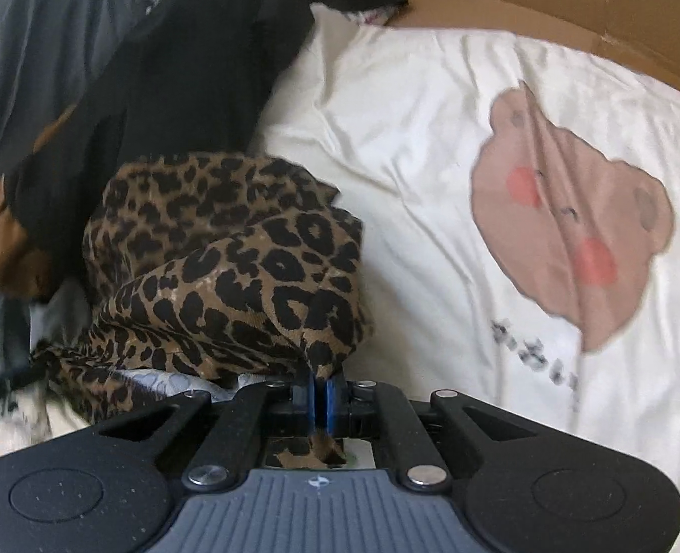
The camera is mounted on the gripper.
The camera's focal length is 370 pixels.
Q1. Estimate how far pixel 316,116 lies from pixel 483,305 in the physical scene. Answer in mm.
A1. About 259 millimetres.

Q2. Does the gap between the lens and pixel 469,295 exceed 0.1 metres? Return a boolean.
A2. True

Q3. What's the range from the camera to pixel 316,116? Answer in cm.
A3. About 37.2 centimetres.

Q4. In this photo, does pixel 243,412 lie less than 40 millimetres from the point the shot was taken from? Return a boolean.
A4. False

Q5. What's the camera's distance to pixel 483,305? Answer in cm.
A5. About 25.5 centimetres.

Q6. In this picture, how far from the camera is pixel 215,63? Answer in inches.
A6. About 13.0 inches.

